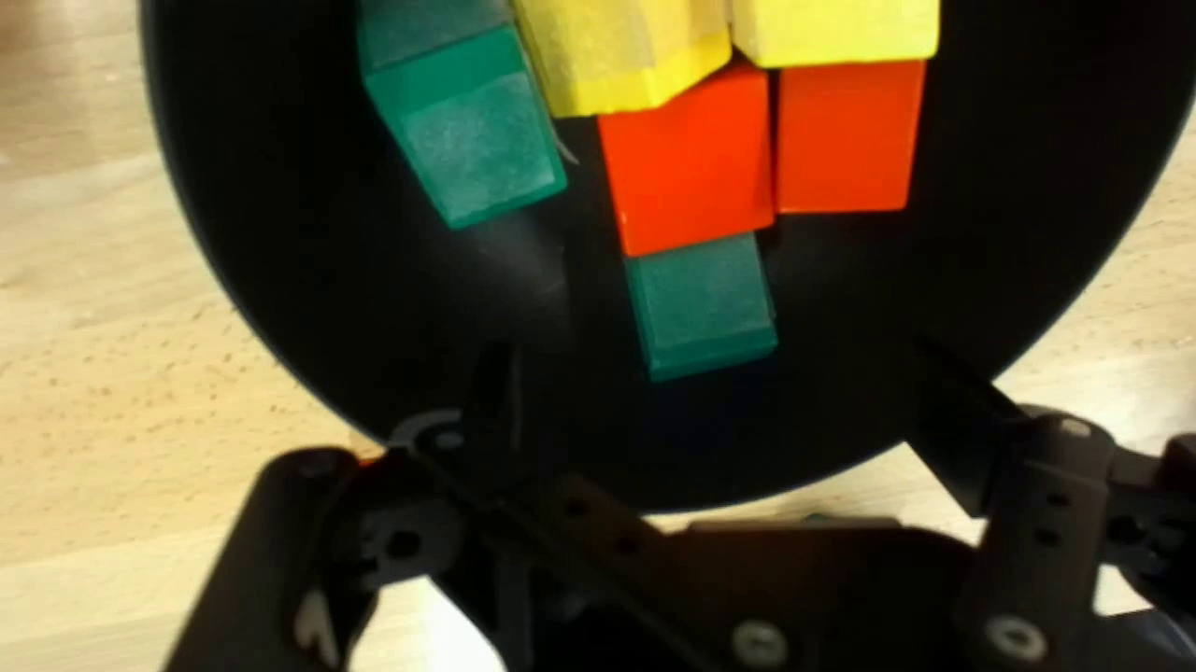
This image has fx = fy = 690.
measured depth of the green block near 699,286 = 16.6 centimetres
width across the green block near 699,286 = 3.2 centimetres
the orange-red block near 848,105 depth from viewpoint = 13.8 centimetres
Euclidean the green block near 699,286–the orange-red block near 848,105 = 5.1 centimetres
